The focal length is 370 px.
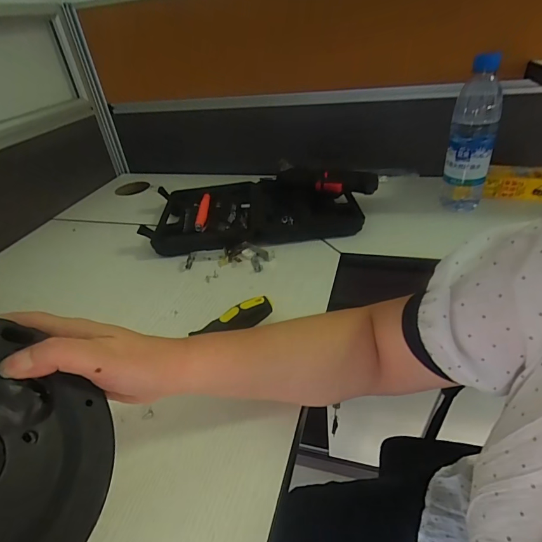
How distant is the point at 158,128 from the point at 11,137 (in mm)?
306

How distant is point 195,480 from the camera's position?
0.300m

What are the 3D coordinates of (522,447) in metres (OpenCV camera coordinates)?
(0.161, 0.113, 0.236)

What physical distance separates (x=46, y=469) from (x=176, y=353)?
9.7cm

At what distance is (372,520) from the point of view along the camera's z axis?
49.0 centimetres

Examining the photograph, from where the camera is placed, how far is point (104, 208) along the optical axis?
0.765 metres

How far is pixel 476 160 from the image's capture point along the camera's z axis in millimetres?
553

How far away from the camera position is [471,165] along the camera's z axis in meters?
0.559

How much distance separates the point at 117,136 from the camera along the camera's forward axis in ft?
2.988

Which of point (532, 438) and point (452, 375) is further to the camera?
point (452, 375)

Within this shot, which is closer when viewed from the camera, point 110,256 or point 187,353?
point 187,353

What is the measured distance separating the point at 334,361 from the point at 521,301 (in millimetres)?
150

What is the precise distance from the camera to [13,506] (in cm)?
19.0

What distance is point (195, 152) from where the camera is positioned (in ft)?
3.053

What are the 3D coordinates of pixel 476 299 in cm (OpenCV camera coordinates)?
(15.5, 2.1, 27.9)

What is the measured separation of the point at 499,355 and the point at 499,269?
0.065 metres

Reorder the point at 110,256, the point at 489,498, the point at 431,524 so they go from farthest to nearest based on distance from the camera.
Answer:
the point at 110,256, the point at 431,524, the point at 489,498

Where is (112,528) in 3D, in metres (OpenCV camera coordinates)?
(-0.119, 0.192, 0.276)

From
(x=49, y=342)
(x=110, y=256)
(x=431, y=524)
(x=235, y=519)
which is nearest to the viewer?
(x=49, y=342)

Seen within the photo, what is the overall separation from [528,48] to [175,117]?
0.684m

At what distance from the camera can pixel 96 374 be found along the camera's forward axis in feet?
0.742

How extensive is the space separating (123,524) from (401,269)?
1.458 ft
